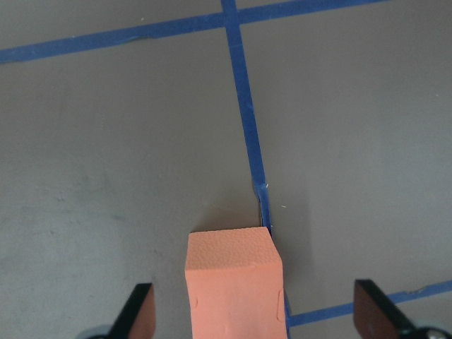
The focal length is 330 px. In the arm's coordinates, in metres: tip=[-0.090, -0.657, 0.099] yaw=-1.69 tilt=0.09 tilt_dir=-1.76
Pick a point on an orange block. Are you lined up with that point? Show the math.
Orange block: at (233, 265)
Spot straight below the gripper: (241, 258)
Error right in the picture ≈ -0.006 m
Error up in the picture ≈ -0.002 m
Picture right, in the arm's axes = (cos(yaw), sin(yaw)) = (cos(-1.69), sin(-1.69)) = (-0.119, -0.993)
Picture up, in the arm's axes = (-sin(yaw), cos(yaw)) = (0.993, -0.119)
Move = error right * picture right + error up * picture up = -0.006 * (-0.119, -0.993) + (-0.002) * (0.993, -0.119) = (-0.001, 0.006) m
Target = tip + move = (-0.090, -0.657) + (-0.001, 0.006) = (-0.091, -0.651) m
Distance to move = sqrt((-0.001)^2 + 0.006^2) = 0.006 m
Lined up (within 0.02 m)? 0.006 < 0.02, so yes
